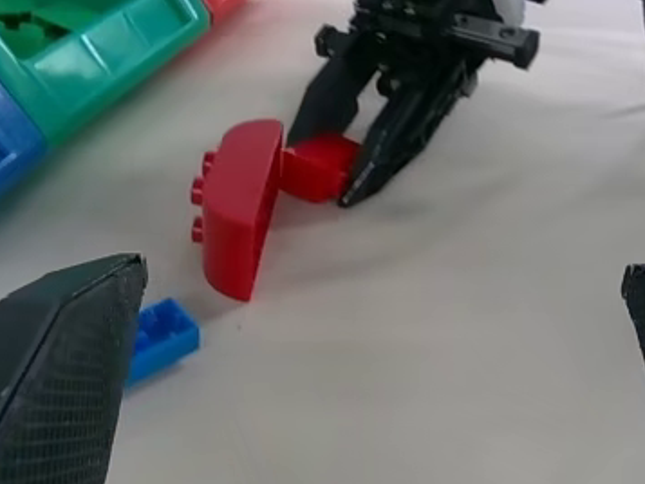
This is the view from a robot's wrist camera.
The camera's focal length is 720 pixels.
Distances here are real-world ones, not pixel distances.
Q: Distance from point (x=327, y=302) to point (x=223, y=87)? A rough figure will do.
A: 15 cm
Q: Point (x=223, y=87) is how far from the camera? A rough figure will do.
A: 34 cm
Q: hey which is further back, point (x=69, y=446) or point (x=327, y=302)
A: point (x=327, y=302)
